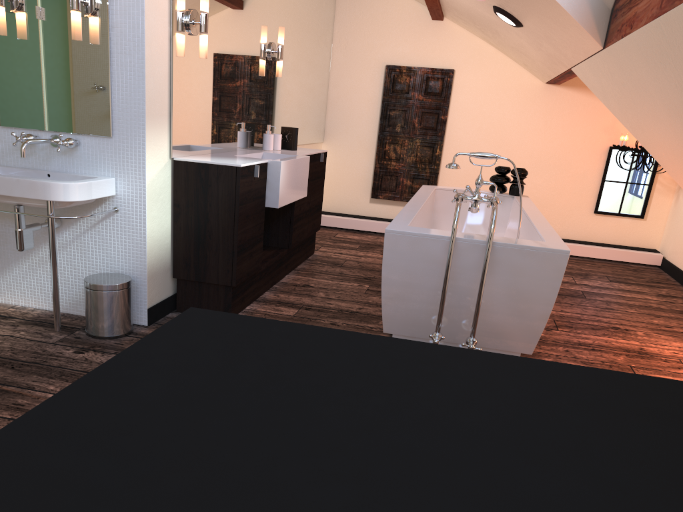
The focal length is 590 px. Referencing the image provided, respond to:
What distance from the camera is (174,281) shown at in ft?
10.7

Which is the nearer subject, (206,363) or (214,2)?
(206,363)

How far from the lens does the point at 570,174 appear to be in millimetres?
5648

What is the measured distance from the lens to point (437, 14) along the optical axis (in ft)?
17.2

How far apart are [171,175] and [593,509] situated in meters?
2.81

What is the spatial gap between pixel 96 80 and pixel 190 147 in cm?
60

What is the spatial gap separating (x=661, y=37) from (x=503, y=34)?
256 cm

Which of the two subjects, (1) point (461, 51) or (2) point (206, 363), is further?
(1) point (461, 51)

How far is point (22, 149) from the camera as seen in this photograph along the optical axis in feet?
8.66

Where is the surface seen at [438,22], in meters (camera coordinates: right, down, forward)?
(0.92, -2.43, 5.57)

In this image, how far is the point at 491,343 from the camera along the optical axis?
2.86 meters

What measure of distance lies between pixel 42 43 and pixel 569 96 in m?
4.49

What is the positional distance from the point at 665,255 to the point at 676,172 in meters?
2.83

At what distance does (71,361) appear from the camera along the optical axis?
8.46 feet

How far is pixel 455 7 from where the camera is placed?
4.74m

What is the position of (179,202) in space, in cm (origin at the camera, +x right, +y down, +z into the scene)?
(-84, -40, 308)

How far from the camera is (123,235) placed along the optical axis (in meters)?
2.92

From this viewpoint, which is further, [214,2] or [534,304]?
[214,2]

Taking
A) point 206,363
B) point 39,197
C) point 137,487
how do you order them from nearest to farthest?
point 137,487, point 206,363, point 39,197

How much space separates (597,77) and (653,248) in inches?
111

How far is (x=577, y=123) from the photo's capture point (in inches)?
217

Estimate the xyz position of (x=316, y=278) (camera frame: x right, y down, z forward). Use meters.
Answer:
(-0.18, -0.01, 4.19)

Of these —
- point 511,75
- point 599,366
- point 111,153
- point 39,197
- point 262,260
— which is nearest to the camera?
point 39,197
